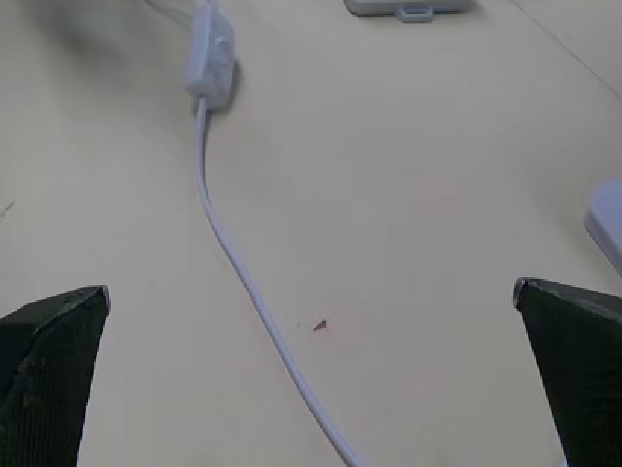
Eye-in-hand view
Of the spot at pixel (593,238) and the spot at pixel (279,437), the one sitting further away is the spot at pixel (593,238).
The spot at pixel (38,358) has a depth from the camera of 69 mm.
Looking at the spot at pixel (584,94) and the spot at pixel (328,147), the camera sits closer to the spot at pixel (328,147).
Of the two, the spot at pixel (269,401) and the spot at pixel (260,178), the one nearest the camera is the spot at pixel (269,401).
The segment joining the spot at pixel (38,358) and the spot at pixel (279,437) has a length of 157 mm.
